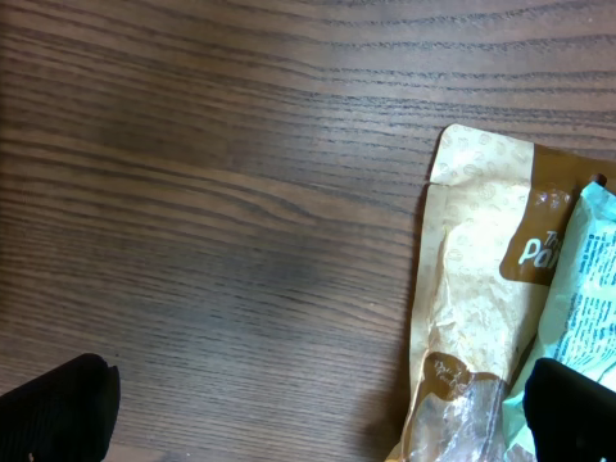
How much space is there between your fingertips and the tan PanTree pouch at pixel column 507, row 185? Report lengths in cm.
=> About 14.0cm.
